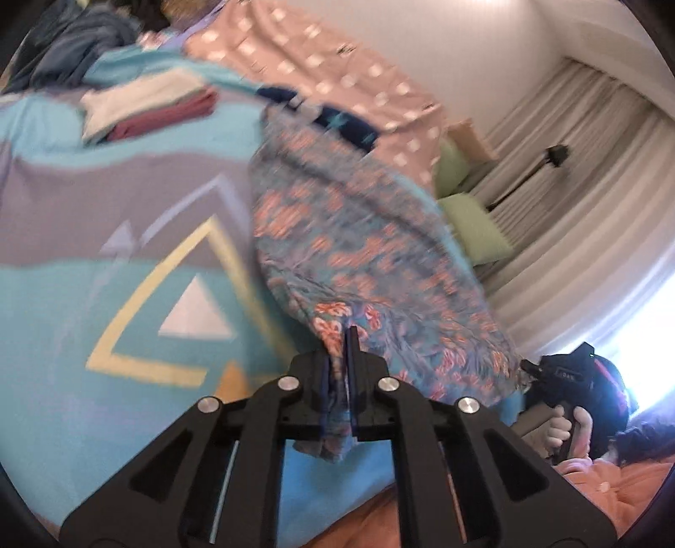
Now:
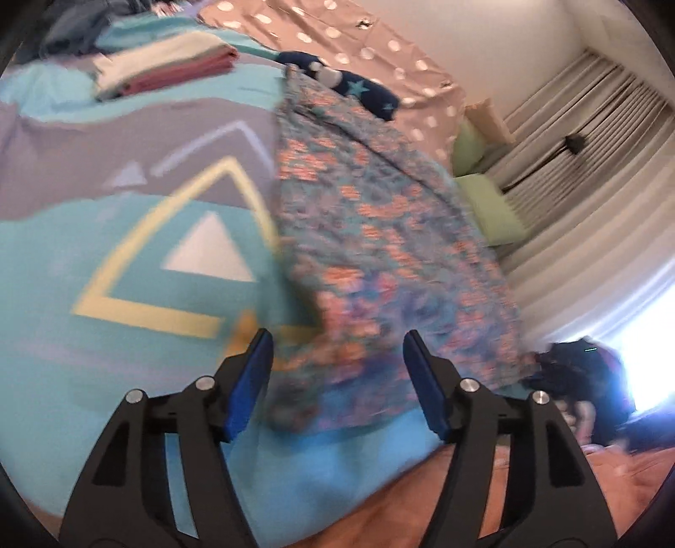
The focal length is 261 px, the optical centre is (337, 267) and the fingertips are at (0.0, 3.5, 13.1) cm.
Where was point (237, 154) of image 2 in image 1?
[216, 216]
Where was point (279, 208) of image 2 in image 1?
[261, 258]
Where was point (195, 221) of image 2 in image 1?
[181, 284]
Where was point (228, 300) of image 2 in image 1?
[211, 352]
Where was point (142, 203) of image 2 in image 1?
[134, 266]
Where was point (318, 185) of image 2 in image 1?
[290, 241]
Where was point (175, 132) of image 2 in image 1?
[160, 191]
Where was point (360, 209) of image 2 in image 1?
[331, 261]
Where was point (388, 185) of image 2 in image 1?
[361, 230]
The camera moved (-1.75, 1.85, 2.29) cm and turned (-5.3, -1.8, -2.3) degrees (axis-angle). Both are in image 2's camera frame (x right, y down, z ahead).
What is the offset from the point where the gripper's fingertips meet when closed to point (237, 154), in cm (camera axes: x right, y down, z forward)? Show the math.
Match in image 1: (216, 216)
Lens distortion: too large to triangulate
Estimated depth ≈ 17.1 cm
Right of the camera ≈ -7.4 cm
Down from the camera ≈ -8.4 cm
Offset = (right, down, depth) − fingertips = (-7.4, -8.4, 17.1) − (0.0, 3.5, 13.1) = (-7.4, -11.9, 4.0) cm
Between the fingers? no
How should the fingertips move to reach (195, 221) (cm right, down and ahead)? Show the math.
Match in image 1: (181, 284)
Lens distortion: too large to triangulate
Estimated depth ≈ 12.4 cm
Right of the camera ≈ -7.7 cm
Down from the camera ≈ -2.5 cm
Offset = (right, down, depth) − fingertips = (-7.7, -2.5, 12.4) − (0.0, 3.5, 13.1) = (-7.7, -6.0, -0.7) cm
Between the fingers? no
